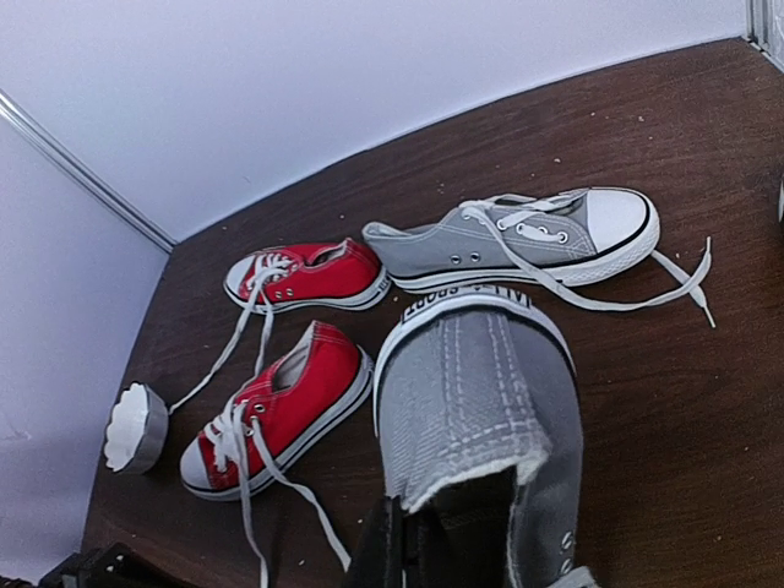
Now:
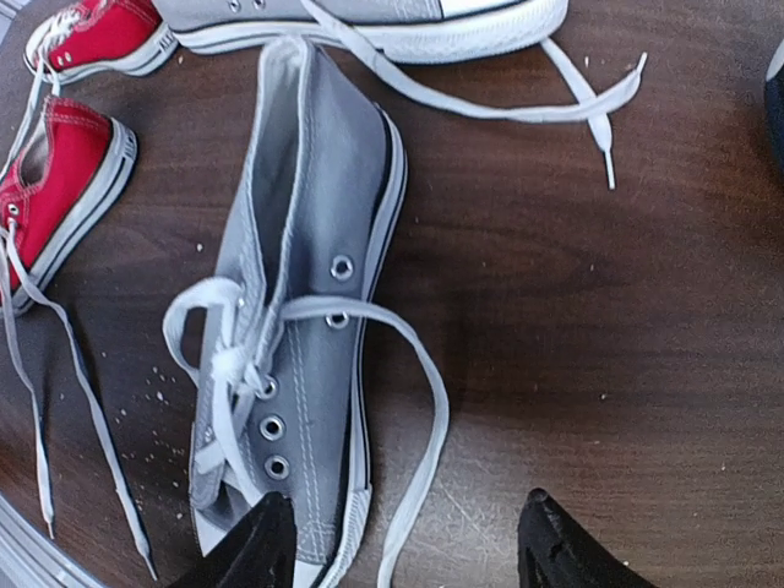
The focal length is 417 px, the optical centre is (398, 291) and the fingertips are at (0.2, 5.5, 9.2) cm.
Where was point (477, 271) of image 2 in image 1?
[651, 401]
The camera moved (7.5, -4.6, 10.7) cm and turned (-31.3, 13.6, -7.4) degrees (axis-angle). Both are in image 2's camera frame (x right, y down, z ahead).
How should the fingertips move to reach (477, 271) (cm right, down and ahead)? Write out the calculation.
Same point in image 1: (651, 401)
Lens distortion: too large to triangulate
Depth by eye: about 17.8 cm
Right of the camera = (x - centre x) * depth / focal length = (477 - 398) * 17.8 / 417 = 3.4 cm
Down from the camera = (y - centre y) * depth / focal length = (271 - 291) * 17.8 / 417 = -0.9 cm
From the fingertips = (right, down, depth) - fingertips = (3.4, -0.9, 17.8) - (0.2, 5.5, 9.2) = (3.2, -6.4, 8.6) cm
If I closed now, would that point be between the fingertips? no
